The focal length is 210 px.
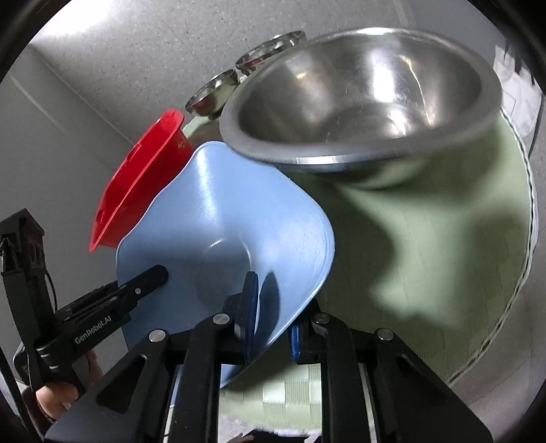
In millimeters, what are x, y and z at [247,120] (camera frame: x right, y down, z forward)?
(-16, -83, 149)

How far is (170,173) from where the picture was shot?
216 millimetres

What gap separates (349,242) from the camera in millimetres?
137

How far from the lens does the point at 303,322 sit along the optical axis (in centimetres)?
7.9

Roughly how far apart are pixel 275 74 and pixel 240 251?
6.83 inches

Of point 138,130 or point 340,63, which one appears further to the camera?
point 138,130

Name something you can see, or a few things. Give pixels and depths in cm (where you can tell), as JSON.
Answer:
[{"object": "white bag", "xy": [519, 85]}, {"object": "large steel bowl", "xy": [362, 99], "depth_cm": 17.2}]

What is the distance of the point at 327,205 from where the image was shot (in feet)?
0.51

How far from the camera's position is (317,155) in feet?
0.29

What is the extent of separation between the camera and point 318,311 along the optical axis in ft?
0.28

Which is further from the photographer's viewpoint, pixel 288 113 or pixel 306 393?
pixel 288 113

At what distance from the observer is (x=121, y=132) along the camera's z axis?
3.511 feet

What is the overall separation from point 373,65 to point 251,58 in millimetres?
263

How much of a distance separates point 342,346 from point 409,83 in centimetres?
21.6

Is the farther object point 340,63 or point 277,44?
point 277,44

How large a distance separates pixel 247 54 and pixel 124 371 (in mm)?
465

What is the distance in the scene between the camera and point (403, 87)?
13.8 cm

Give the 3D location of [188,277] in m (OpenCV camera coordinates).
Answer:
(-0.075, 0.047, 0.185)
